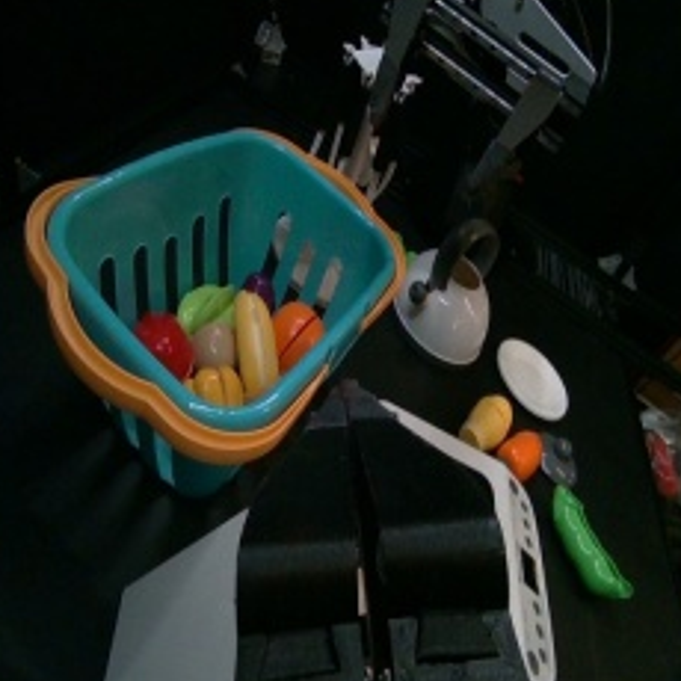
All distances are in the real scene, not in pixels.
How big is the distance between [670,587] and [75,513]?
539mm

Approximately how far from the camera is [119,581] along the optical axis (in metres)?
0.30

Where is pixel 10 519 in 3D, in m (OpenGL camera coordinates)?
(-0.213, -0.087, -0.295)

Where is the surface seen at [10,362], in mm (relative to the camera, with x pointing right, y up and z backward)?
(-254, -13, -351)

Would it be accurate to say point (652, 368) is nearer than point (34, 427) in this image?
No

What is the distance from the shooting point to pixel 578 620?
0.40m

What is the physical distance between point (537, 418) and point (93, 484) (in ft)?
1.46

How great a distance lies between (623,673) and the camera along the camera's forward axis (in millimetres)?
389

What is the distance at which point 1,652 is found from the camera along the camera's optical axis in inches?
10.17

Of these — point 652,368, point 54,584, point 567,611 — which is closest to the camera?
point 54,584

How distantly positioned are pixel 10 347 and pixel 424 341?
0.38 metres

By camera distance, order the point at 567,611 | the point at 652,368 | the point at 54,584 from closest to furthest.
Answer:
the point at 54,584 < the point at 567,611 < the point at 652,368

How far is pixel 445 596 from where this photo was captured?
0.234 ft

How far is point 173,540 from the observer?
0.32 m

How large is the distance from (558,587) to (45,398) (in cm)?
44.1

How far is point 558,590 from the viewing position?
410 millimetres

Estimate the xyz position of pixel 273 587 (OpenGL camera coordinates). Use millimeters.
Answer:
(-10, -28, -70)

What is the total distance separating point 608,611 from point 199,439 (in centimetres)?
39.2

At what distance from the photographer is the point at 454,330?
1.633 feet

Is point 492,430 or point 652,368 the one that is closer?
point 492,430

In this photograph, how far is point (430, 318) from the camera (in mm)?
497

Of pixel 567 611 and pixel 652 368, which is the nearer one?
pixel 567 611

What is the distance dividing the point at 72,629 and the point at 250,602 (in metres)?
0.27
